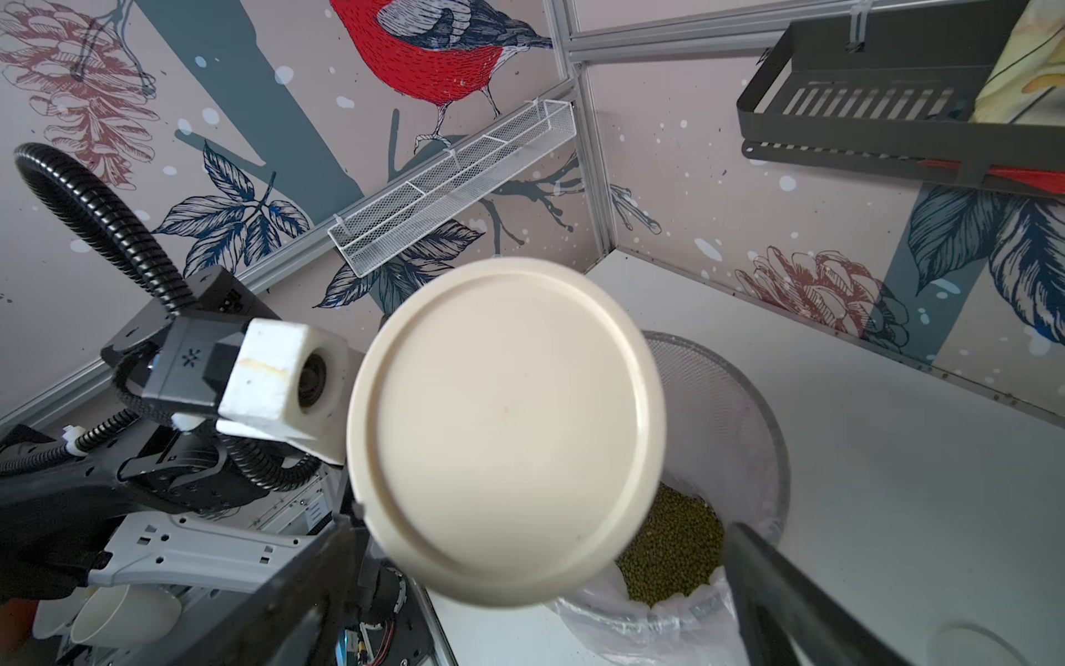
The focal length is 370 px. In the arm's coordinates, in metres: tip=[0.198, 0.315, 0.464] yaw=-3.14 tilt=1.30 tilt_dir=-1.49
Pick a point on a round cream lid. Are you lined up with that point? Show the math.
Round cream lid: at (508, 410)
Spot straight below the gripper: (536, 541)
Gap right in the image ≈ -0.002 m
Gap up in the image ≈ 0.022 m
Image right, in the arm's axes = (cos(yaw), sin(yaw)) = (cos(-3.14), sin(-3.14)) = (-1.000, -0.002)
Image up, in the arm's axes = (-sin(yaw), cos(yaw)) = (0.002, -1.000)
Move = gap right * image right + gap up * image up = -0.002 * (-1.000, -0.002) + 0.022 * (0.002, -1.000) = (0.002, -0.022) m
Goal = tip + move = (0.198, 0.315) + (0.002, -0.022) = (0.200, 0.293) m
Length of the move = sqrt(0.002^2 + (-0.022)^2) = 0.022 m
Lined up (within 0.02 m)? 0.022 >= 0.02, so no
